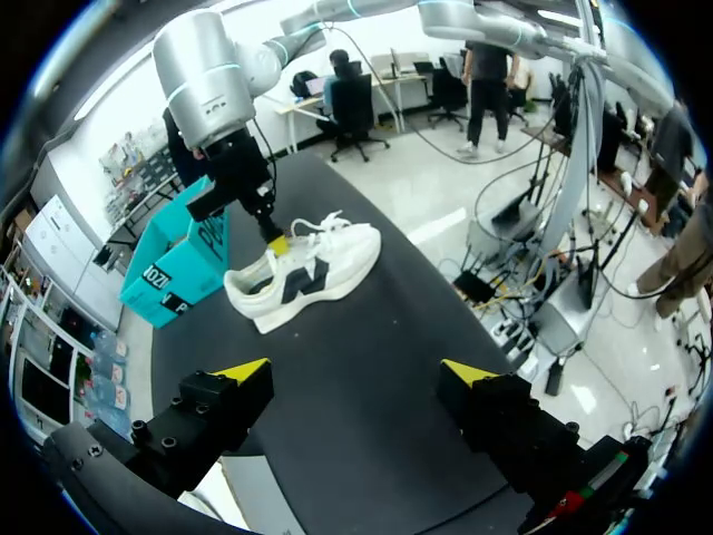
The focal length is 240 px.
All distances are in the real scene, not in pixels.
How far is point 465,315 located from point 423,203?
1.55 metres

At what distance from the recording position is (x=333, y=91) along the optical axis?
1672 millimetres

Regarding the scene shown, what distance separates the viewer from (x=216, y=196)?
0.747 ft

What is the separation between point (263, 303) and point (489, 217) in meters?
1.07

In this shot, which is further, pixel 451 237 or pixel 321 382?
pixel 451 237

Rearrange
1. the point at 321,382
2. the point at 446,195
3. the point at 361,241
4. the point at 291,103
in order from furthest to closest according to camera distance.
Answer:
1. the point at 291,103
2. the point at 446,195
3. the point at 361,241
4. the point at 321,382

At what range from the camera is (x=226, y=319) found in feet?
1.43

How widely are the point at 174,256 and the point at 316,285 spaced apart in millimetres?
317

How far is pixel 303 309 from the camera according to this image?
412mm

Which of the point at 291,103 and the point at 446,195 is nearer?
the point at 446,195

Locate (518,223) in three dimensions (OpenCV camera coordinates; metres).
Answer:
(0.790, -0.244, 0.936)

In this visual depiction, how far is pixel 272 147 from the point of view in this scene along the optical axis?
276.0 centimetres

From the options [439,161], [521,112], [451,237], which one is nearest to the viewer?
[451,237]

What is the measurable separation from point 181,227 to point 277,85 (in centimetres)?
270.9

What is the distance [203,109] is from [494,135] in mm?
3409

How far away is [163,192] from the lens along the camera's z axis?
2409 millimetres

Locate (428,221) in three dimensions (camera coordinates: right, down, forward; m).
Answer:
(0.505, -0.370, 1.587)

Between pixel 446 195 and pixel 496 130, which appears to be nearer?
pixel 446 195

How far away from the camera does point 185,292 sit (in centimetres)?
44.7

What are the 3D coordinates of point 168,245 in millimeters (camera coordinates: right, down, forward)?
(-707, -104, 672)

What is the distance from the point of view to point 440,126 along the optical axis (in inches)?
105.33

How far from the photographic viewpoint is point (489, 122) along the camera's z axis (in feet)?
8.76

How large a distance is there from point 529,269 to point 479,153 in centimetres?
183.4
